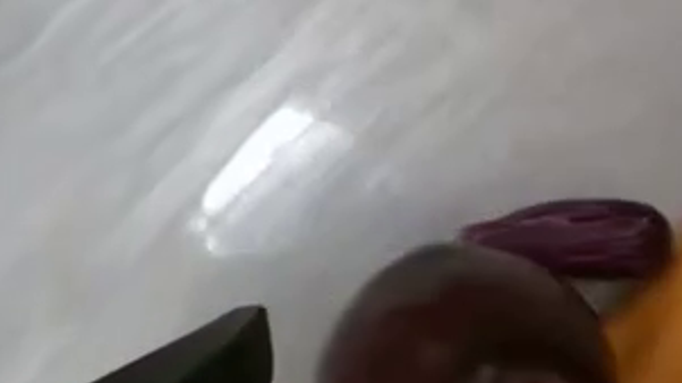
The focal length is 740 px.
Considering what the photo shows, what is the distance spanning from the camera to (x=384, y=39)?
0.690 feet

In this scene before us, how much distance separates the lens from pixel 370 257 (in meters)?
0.208

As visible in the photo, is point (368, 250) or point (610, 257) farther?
point (368, 250)

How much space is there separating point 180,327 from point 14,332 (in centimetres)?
4.3

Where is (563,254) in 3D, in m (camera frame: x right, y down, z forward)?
(0.058, 0.017, 0.186)

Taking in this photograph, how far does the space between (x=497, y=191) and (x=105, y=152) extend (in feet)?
0.357

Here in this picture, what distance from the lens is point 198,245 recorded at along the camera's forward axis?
20.9 cm

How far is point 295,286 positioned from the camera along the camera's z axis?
8.19 inches

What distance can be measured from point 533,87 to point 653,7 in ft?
0.145

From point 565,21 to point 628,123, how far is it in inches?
1.39

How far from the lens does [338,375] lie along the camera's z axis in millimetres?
163

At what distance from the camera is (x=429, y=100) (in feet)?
0.687

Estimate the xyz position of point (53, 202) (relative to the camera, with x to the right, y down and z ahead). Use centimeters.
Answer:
(-7.6, 0.3, 21.0)

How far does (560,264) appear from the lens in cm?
18.6

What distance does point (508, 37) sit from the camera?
0.210 m

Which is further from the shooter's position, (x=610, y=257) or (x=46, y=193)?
(x=46, y=193)

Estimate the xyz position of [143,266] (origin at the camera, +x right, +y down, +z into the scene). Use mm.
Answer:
(-53, 21, 209)

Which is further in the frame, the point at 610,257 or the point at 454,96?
the point at 454,96

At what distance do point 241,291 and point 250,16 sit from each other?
0.076 metres

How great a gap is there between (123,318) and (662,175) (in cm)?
15.8

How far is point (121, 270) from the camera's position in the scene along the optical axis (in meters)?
0.209
